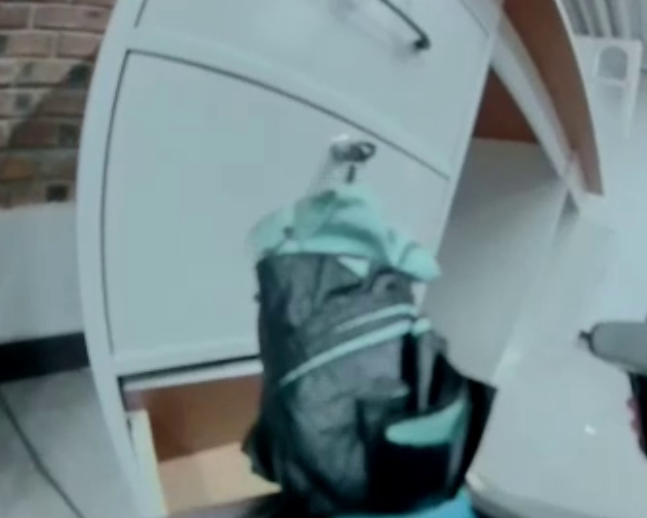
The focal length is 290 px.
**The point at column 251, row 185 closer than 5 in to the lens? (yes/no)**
no

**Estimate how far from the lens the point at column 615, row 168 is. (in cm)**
roughly 175.2 cm

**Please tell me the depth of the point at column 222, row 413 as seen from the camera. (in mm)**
roughly 237 mm

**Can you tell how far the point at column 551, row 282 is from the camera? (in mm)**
roughly 861 mm

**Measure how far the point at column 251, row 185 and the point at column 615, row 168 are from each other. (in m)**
roughly 2.948 m

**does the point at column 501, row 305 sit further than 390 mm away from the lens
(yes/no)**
yes

